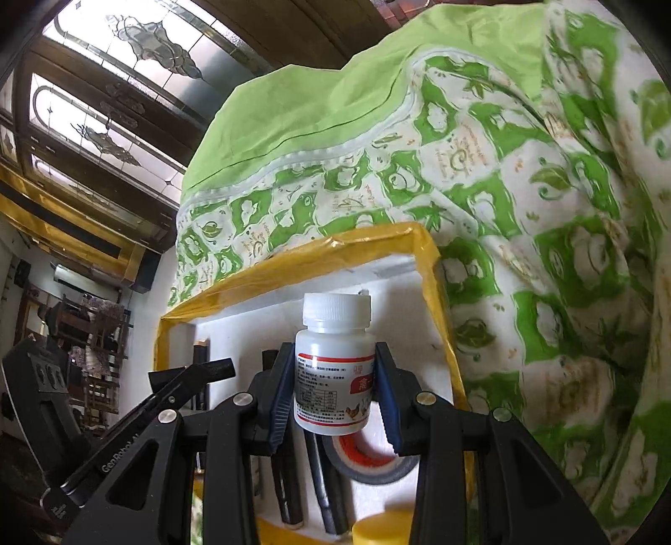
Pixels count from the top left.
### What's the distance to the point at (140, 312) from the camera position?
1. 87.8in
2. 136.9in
1

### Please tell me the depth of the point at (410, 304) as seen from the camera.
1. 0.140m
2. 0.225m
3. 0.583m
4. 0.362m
1

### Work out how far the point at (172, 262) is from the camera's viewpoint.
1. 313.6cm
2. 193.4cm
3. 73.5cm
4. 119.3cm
2

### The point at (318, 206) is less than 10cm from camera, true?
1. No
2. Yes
1

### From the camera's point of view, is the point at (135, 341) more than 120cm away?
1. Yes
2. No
1

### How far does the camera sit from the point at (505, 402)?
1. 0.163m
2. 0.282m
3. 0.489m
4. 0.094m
4

